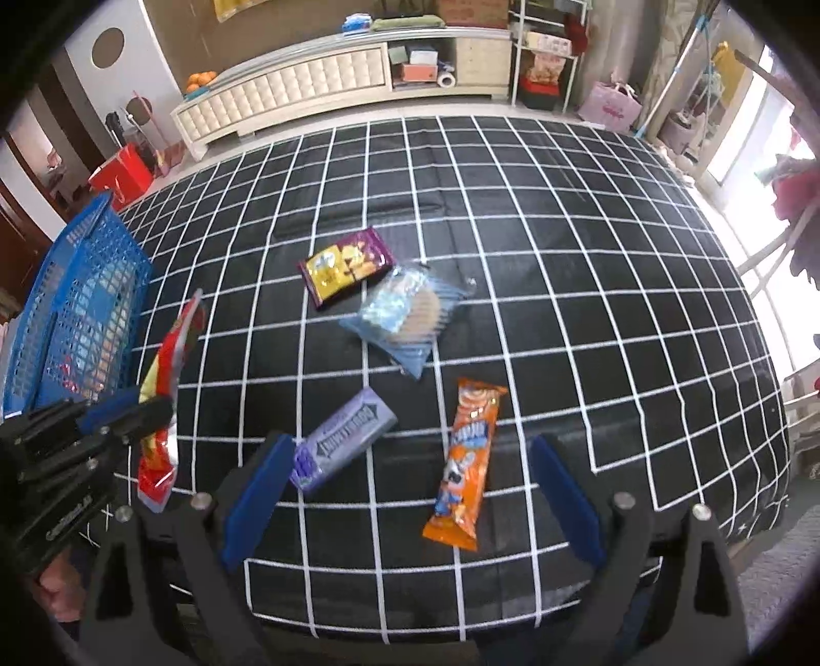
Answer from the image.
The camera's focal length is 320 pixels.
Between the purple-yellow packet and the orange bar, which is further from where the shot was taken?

purple-yellow packet

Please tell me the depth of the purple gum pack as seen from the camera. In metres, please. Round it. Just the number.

0.18

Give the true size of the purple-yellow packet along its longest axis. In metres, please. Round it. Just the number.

0.08

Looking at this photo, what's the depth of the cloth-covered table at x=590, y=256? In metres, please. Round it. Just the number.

0.25

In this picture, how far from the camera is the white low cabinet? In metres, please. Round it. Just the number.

1.05

